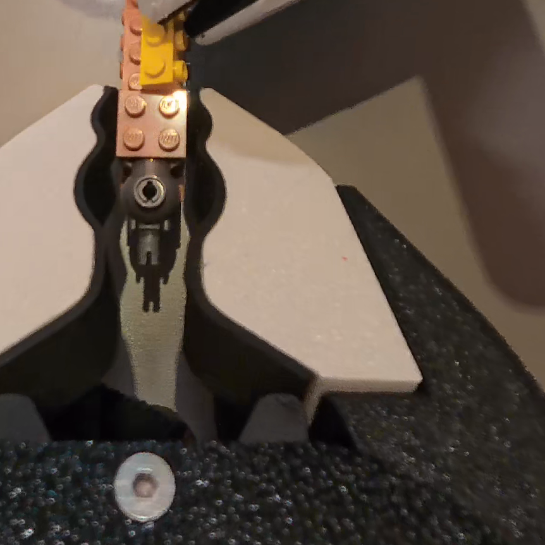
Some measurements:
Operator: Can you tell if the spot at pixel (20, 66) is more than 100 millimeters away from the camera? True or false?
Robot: True.
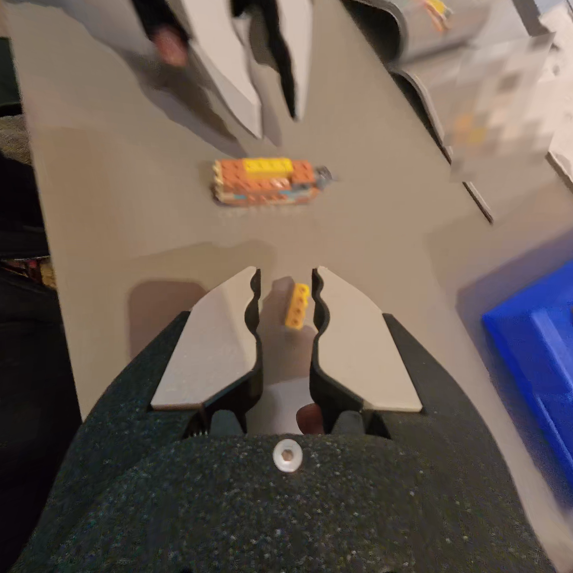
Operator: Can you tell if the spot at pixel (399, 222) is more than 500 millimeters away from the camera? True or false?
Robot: False.
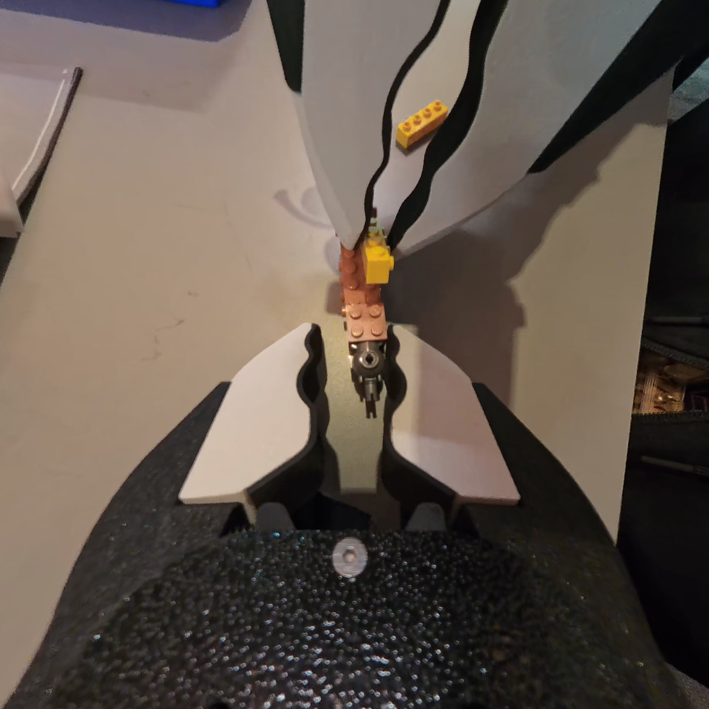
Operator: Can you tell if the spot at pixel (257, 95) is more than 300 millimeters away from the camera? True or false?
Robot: False.
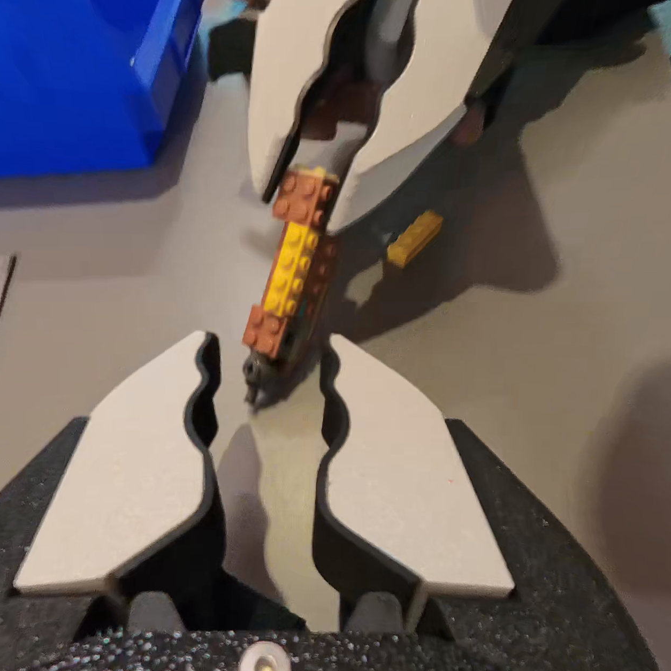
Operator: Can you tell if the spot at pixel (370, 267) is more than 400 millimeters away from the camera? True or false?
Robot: False.
